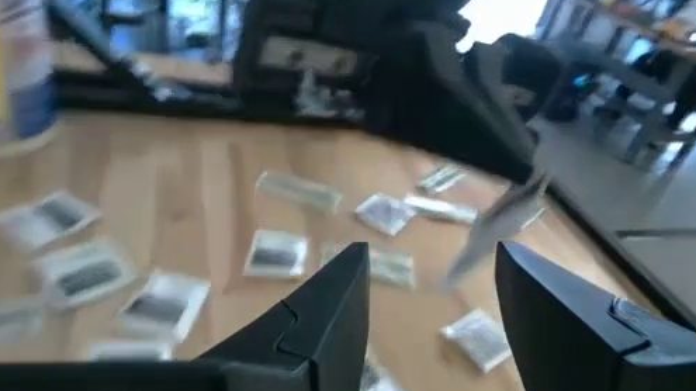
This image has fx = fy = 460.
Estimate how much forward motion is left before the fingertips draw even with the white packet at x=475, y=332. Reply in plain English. About 23.2 cm.
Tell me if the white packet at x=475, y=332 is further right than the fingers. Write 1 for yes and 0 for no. 1
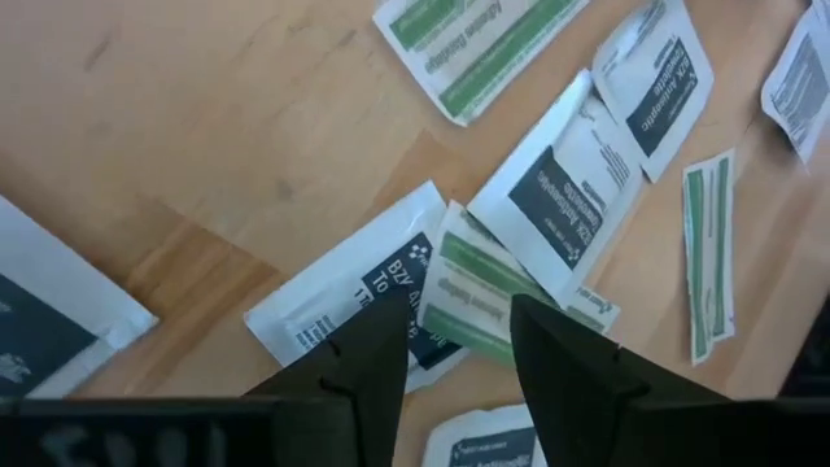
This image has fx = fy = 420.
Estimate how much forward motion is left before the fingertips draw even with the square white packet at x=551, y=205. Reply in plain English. About 2.8 cm.
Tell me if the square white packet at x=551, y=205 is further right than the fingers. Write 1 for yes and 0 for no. 1
